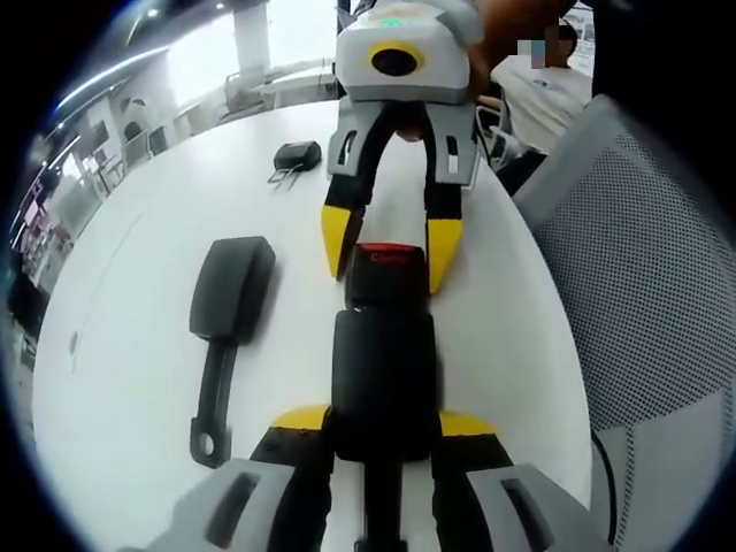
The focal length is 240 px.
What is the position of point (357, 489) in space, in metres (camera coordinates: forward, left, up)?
(0.101, 0.012, -0.102)

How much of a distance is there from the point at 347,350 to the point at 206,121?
395.6 cm

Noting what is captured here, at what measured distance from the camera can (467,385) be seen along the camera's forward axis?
0.441 feet

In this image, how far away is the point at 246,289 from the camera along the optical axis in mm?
140

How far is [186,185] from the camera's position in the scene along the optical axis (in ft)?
0.88

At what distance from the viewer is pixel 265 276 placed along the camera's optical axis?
15.9cm

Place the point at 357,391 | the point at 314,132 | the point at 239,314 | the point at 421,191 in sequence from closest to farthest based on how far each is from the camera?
the point at 357,391
the point at 239,314
the point at 421,191
the point at 314,132

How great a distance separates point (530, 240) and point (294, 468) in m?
0.26

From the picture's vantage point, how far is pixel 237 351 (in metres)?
0.14

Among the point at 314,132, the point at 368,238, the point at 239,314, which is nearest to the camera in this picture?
the point at 239,314

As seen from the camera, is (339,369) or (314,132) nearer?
(339,369)

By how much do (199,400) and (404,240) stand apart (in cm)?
19.3

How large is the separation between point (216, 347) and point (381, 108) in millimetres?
197

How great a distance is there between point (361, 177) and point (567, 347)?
0.655 feet

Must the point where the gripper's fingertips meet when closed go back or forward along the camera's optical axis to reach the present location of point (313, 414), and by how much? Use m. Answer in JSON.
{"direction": "back", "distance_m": 0.020}

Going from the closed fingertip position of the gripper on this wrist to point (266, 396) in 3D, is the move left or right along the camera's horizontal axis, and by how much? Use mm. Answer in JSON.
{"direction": "left", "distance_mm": 71}

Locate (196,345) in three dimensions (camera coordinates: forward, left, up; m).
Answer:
(0.139, 0.133, -0.035)

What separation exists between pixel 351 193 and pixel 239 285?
3.76 inches

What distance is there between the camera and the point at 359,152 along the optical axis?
147 mm

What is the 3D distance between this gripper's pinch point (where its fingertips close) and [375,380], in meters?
0.03

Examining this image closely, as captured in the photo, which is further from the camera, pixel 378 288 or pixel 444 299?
pixel 444 299

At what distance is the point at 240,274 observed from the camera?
141mm

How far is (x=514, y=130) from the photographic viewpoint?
715 mm

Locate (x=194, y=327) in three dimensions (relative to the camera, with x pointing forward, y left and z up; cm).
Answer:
(13.0, 12.4, -1.9)

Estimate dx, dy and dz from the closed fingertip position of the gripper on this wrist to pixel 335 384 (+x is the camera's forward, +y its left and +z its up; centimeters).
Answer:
(-0.9, 2.4, 1.9)

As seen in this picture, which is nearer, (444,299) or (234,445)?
(234,445)

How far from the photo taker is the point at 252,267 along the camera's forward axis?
0.14 metres
